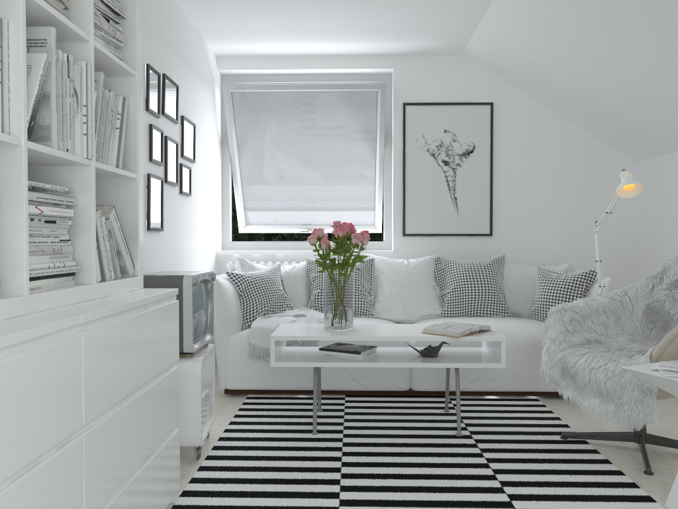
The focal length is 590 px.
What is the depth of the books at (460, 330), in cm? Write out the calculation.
Edges: (429, 325), (489, 330)
Real size ≈ 32.3 cm
Size in pixels = √((489 − 429)² + (330 − 325)²) = 60 px
Distance from the camera = focal length × real size / size in pixels = 590 × 32.3 / 60 = 317.6 cm
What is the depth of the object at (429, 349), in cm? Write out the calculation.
Edges: (407, 344), (448, 343)
Real size ≈ 22.3 cm
Size in pixels = √((448 − 407)² + (344 − 343)²) = 41 px
Distance from the camera = focal length × real size / size in pixels = 590 × 22.3 / 41 = 320.9 cm
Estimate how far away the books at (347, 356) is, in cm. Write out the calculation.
Edges: (318, 354), (374, 354)
Real size ≈ 30.9 cm
Size in pixels = 374 − 318 = 56 px
Distance from the camera = focal length × real size / size in pixels = 590 × 30.9 / 56 = 325.6 cm
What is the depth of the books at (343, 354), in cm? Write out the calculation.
Edges: (318, 352), (375, 352)
Real size ≈ 31.1 cm
Size in pixels = 375 − 318 = 57 px
Distance from the camera = focal length × real size / size in pixels = 590 × 31.1 / 57 = 321.9 cm
